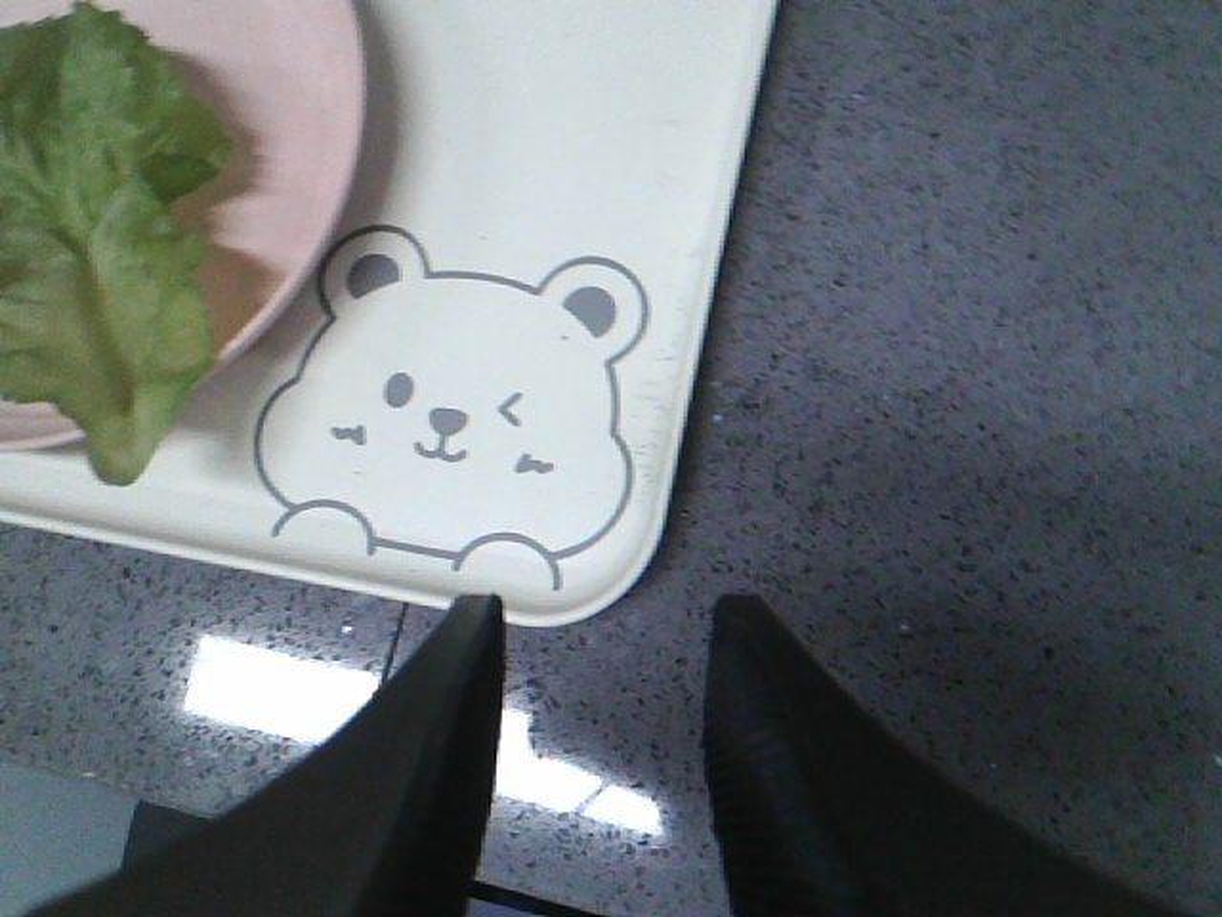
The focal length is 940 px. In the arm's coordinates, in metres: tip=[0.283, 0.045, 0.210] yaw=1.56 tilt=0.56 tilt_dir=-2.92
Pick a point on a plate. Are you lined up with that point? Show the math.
Plate: pixel (277, 67)
Where the gripper would land: (674, 625)
Error right in the image ≈ -0.133 m
Error up in the image ≈ 0.178 m
Image right, in the arm's axes = (cos(yaw), sin(yaw)) = (cos(1.56), sin(1.56)) = (0.011, 1.000)
Image up, in the arm's axes = (-sin(yaw), cos(yaw)) = (-1.000, 0.011)
Move = error right × image right + error up × image up = -0.133 × (0.011, 1.000) + 0.178 × (-1.000, 0.011) = (-0.179, -0.131) m
Goal = tip + move = (0.283, 0.045) + (-0.179, -0.131) = (0.104, -0.086) m
Distance to move = √((-0.179)² + (-0.131)²) = 0.222 m
Lined up (within 0.02 m)? 0.222 ≥ 0.02, so no
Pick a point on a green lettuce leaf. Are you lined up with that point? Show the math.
Green lettuce leaf: pixel (107, 138)
Where the gripper would land: (674, 625)
Error right in the image ≈ -0.166 m
Error up in the image ≈ 0.137 m
Image right, in the arm's axes = (cos(yaw), sin(yaw)) = (cos(1.56), sin(1.56)) = (0.011, 1.000)
Image up, in the arm's axes = (-sin(yaw), cos(yaw)) = (-1.000, 0.011)
Move = error right × image right + error up × image up = -0.166 × (0.011, 1.000) + 0.137 × (-1.000, 0.011) = (-0.139, -0.164) m
Goal = tip + move = (0.283, 0.045) + (-0.139, -0.164) = (0.144, -0.119) m
Distance to move = √((-0.139)² + (-0.164)²) = 0.215 m
Lined up (within 0.02 m)? 0.215 ≥ 0.02, so no
